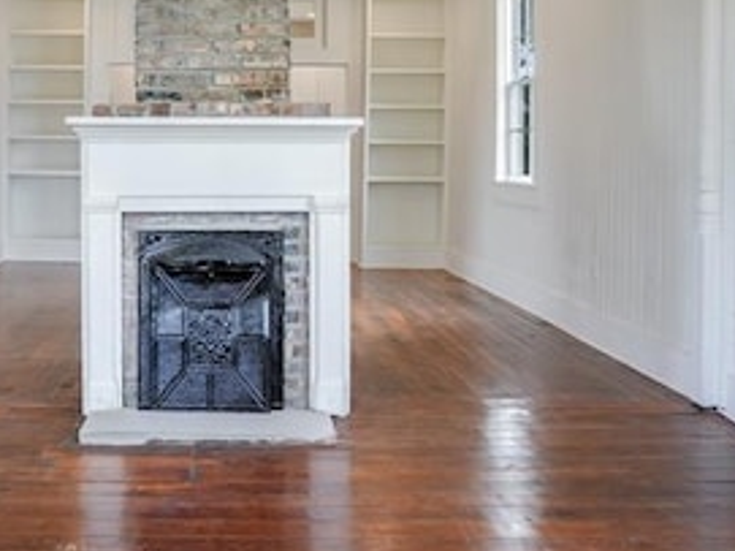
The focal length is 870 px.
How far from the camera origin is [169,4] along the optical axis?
376 centimetres

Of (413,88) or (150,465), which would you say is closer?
(150,465)

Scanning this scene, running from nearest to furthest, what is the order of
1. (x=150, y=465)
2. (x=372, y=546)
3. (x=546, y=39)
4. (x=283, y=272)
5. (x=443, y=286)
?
(x=372, y=546) → (x=150, y=465) → (x=283, y=272) → (x=546, y=39) → (x=443, y=286)

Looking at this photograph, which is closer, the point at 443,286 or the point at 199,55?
the point at 199,55

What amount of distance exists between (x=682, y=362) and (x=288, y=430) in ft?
6.66

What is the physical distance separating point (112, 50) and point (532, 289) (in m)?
4.69

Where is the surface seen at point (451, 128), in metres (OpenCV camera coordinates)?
(0.78, -1.44, 8.65)

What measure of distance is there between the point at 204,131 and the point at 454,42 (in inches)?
207

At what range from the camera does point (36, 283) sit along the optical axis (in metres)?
7.08

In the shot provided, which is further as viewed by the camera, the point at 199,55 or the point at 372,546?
the point at 199,55

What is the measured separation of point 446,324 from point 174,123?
296cm

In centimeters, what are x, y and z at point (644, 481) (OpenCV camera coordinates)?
(95, 72, 345)

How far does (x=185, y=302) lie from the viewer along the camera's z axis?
383cm

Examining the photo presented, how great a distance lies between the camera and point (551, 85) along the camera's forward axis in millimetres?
6300

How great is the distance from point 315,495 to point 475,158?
5.33m

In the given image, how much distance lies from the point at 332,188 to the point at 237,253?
1.68 ft

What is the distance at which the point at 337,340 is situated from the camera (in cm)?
398

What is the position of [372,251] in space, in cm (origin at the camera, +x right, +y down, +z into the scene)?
(2, -26, 887)

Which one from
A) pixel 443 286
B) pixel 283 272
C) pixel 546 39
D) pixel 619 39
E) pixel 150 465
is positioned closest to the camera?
pixel 150 465

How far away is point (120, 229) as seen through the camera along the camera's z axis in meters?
3.76

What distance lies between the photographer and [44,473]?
10.2 feet

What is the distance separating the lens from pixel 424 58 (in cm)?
877

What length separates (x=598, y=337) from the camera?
557 centimetres
